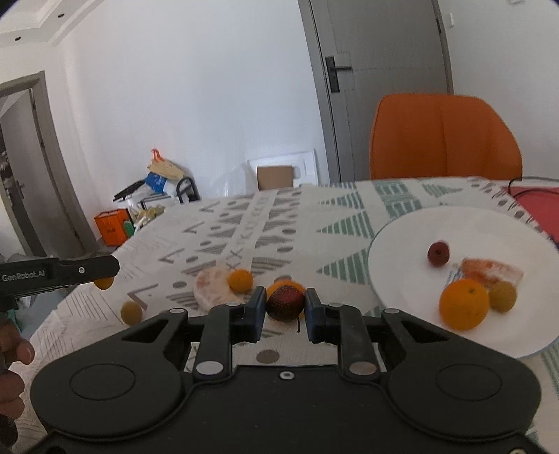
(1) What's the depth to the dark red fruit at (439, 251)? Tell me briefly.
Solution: It's 22.3 centimetres away.
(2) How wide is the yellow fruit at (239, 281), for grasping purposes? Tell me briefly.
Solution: About 2.7 centimetres across.
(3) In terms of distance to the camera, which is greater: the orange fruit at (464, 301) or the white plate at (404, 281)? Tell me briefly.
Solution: Looks like the white plate.
